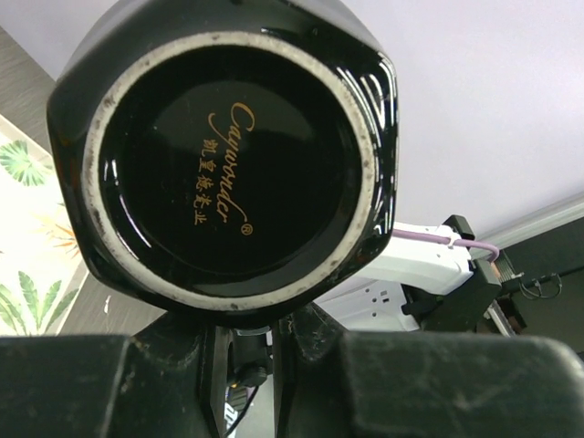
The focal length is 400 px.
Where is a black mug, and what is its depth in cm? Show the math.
Pixel: (224, 102)
Edge pixels: (56, 163), (395, 163)
Apparent size = 395 - 56 = 339 px
Actual size ≈ 6.3 cm
Distance from the camera = focal length * actual size / apparent size = 400 * 6.3 / 339 = 7.4 cm
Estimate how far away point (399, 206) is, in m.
0.78
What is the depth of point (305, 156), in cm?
7.2
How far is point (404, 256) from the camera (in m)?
0.40
